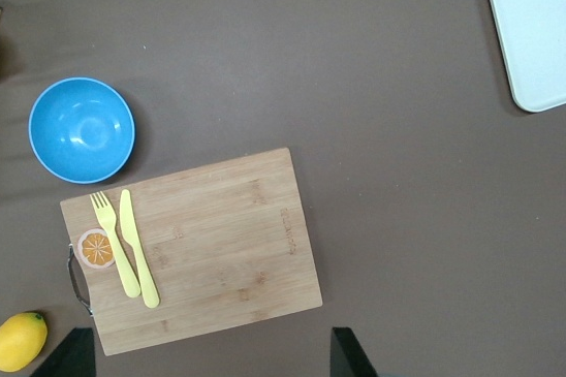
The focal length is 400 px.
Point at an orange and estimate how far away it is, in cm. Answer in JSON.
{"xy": [94, 248], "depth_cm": 56.1}
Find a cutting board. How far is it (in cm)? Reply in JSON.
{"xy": [222, 226], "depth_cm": 56.6}
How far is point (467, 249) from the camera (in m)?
0.59
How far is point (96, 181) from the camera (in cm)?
51.4
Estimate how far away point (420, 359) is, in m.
0.61
